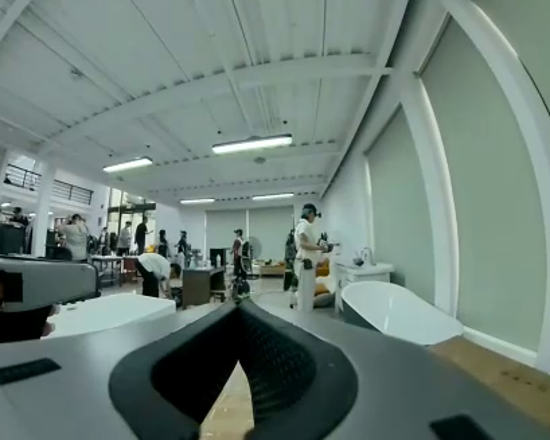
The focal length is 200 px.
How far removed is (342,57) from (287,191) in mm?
3166

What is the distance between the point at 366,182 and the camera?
10.180ft

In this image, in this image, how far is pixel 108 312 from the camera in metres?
1.204

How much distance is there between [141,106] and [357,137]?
10.188 ft

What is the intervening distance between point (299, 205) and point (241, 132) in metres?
2.412

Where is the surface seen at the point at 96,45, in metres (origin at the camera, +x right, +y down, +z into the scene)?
(-1.589, -1.620, 1.022)

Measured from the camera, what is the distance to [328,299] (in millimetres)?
3363

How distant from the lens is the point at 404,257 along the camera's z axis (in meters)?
2.224

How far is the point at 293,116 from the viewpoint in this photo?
8.880 feet

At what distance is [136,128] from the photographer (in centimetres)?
243.0

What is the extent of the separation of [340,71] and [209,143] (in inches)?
93.03

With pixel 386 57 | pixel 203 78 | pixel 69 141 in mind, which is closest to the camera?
pixel 386 57

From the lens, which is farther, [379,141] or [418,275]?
[379,141]

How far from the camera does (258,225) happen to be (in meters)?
4.874

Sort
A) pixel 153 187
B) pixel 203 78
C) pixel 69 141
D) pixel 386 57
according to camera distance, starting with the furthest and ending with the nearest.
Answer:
pixel 153 187 → pixel 69 141 → pixel 203 78 → pixel 386 57

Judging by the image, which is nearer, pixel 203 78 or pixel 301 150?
pixel 203 78

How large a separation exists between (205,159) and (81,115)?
2.290 m

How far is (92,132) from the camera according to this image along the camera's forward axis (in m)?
1.978

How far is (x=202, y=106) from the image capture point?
2.253 metres

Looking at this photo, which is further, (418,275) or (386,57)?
(418,275)

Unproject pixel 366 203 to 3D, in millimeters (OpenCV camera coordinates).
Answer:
(1412, -231, 3076)

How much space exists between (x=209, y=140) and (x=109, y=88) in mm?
1735

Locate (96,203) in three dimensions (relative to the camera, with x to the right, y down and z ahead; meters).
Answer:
(-4.467, -0.331, 3.916)
